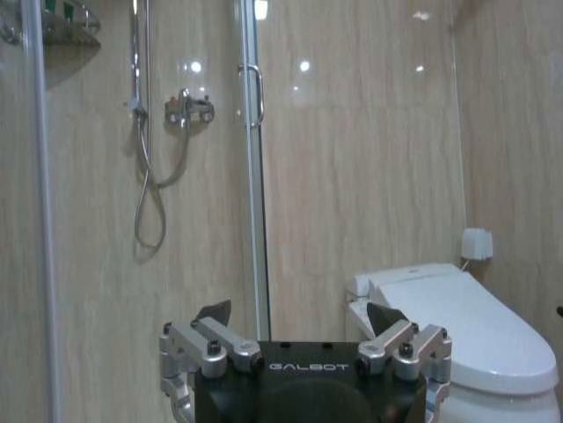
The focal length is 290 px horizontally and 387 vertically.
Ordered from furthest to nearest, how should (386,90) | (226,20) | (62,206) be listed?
(386,90) > (226,20) > (62,206)

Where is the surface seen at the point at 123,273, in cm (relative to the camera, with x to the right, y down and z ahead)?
(-68.9, 19.1, 117.9)

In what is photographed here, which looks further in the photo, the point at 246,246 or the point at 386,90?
the point at 386,90

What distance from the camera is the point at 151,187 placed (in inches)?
48.17

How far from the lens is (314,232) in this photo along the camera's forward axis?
135.6 centimetres

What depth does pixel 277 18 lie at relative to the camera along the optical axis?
138.7 centimetres

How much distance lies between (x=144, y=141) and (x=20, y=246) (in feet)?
1.671

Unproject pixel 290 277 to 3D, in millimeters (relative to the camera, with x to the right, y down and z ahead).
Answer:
(9, 222, 1318)

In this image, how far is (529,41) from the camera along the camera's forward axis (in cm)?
117.8

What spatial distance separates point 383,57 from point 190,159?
3.434ft

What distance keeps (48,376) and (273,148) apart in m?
1.033

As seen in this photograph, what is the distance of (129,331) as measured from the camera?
1.170 m

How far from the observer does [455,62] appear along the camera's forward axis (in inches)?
61.30

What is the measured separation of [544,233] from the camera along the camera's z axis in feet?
3.723

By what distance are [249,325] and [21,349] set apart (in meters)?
0.800

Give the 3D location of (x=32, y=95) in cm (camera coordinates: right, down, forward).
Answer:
(-41.9, -14.2, 46.2)

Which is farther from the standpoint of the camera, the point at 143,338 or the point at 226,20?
the point at 226,20

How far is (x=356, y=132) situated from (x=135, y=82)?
1.033 m

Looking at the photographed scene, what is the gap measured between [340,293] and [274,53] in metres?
0.915

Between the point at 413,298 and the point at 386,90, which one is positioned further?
the point at 386,90

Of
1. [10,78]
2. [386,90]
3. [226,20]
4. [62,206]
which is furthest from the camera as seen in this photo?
[386,90]

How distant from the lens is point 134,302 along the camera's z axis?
1.180m

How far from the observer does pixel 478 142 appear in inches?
56.44
